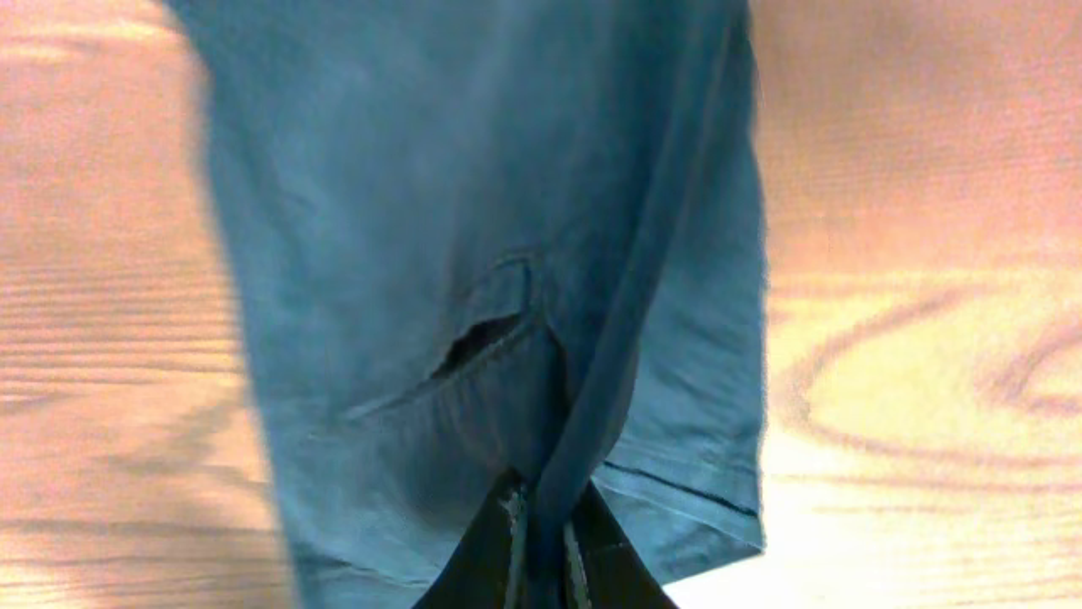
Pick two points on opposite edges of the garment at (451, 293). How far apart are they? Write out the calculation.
Physical size: about 25.9 cm
Edge pixels: (240, 306), (765, 274)
Apparent size = sqrt((765 - 240)^2 + (306 - 274)^2) = 526 px
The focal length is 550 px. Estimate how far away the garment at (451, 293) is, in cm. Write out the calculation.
Depth = focal length * physical size / apparent size = 550 * 25.9 / 526 = 27.1 cm
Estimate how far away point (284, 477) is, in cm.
27.3
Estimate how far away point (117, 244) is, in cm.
28.5
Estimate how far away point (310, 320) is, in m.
0.274
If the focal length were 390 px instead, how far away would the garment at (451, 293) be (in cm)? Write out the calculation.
Depth = focal length * physical size / apparent size = 390 * 25.9 / 526 = 19.2 cm
